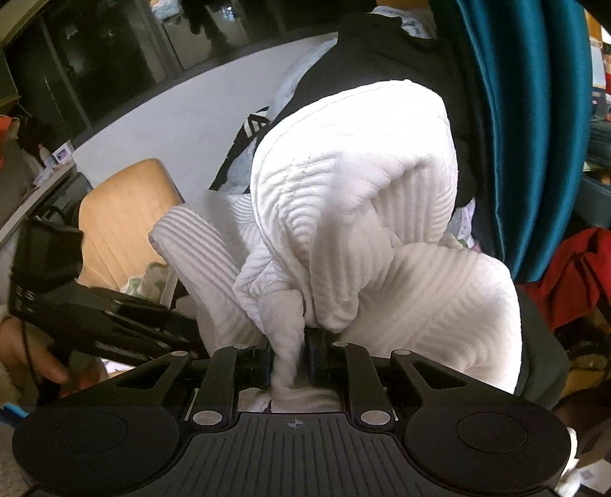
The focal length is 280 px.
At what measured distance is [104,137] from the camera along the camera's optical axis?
122.6cm

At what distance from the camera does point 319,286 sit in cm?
10.8

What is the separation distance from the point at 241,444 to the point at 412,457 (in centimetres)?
3.4

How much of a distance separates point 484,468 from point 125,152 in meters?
1.720

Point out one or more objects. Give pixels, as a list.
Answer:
- teal cloth (534,133)
- white garment (355,213)

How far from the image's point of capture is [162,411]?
0.053 metres

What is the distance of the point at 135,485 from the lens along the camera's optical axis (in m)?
0.032

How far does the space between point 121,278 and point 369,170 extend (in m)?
0.896

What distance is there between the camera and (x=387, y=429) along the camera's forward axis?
0.172ft

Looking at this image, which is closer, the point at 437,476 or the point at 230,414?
the point at 437,476

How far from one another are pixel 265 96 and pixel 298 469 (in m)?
1.539

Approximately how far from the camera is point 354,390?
65 millimetres

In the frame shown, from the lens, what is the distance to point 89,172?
4.258 ft

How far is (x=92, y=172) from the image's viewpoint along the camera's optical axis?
4.275 feet

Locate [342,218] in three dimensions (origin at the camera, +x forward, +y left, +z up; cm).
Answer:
(10.5, -1.9, 1.8)

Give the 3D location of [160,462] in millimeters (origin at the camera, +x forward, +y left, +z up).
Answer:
(39, 24, -36)
